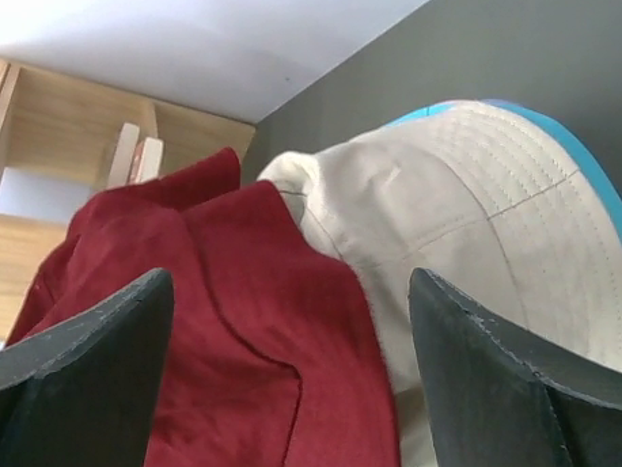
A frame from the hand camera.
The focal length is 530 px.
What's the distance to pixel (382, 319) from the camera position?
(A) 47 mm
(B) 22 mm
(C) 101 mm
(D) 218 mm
D
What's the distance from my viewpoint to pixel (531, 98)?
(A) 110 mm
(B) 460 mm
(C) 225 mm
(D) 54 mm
B
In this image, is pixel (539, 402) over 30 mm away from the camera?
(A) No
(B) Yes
B
